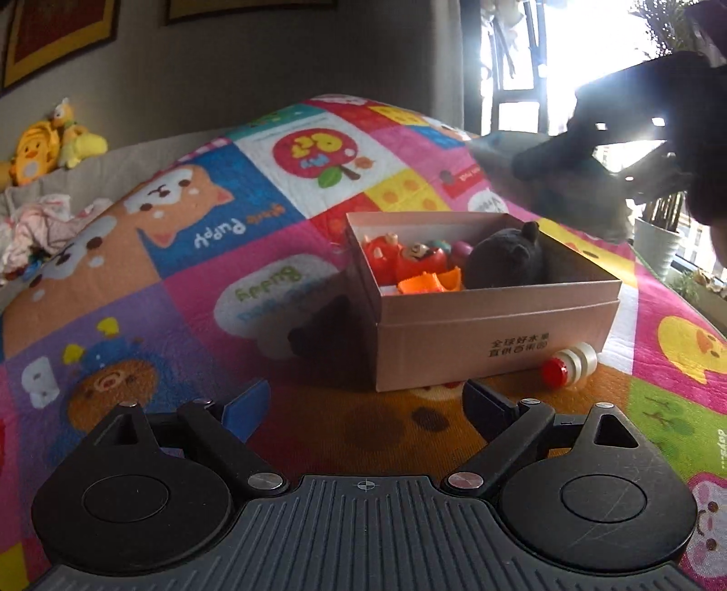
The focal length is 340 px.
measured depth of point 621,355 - 23.7cm
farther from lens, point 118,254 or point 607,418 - point 118,254
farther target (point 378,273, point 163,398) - point 378,273
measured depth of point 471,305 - 19.8cm
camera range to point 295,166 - 45.9cm
